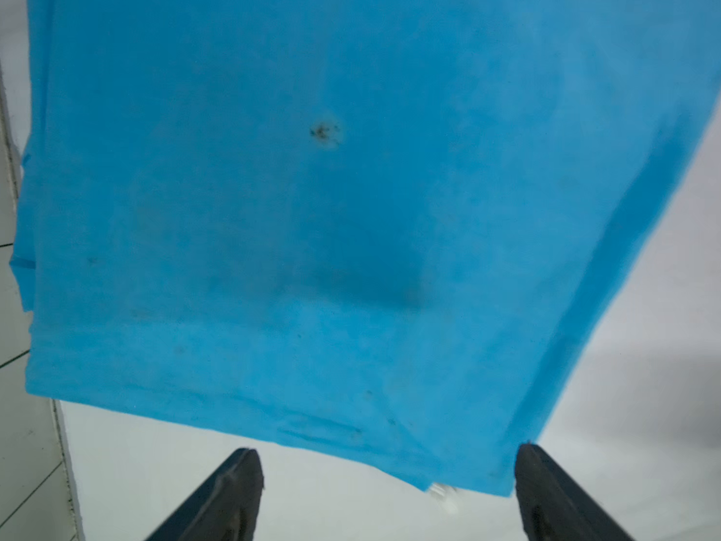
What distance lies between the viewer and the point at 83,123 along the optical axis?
125 mm

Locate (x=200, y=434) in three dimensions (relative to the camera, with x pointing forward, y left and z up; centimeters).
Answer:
(17.1, 8.2, -7.9)

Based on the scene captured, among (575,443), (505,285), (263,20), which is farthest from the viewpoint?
(575,443)

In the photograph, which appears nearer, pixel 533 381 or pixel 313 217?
pixel 313 217

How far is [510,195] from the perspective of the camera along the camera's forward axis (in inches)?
5.06

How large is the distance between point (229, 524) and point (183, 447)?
11.6 cm

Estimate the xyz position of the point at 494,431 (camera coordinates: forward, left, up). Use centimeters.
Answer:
(16.2, -6.8, -7.6)

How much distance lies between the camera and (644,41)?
114mm

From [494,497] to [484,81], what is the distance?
200 millimetres

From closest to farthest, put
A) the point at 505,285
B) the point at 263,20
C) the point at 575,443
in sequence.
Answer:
the point at 263,20 → the point at 505,285 → the point at 575,443

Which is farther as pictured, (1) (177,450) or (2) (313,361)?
(1) (177,450)

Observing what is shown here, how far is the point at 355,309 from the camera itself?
14.3cm

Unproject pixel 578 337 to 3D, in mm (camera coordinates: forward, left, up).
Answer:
(149, -103, -30)

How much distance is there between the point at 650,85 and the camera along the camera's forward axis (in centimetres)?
11.9

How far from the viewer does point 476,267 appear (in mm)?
136

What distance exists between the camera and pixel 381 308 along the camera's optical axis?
0.143 meters

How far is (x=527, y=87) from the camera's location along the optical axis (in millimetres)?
119

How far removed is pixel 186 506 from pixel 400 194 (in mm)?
108

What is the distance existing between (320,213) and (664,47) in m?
0.139

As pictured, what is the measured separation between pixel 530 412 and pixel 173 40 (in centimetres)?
21.1

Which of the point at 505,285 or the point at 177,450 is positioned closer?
the point at 505,285

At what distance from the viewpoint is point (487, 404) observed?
0.158 m

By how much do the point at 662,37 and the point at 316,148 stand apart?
13.1 centimetres
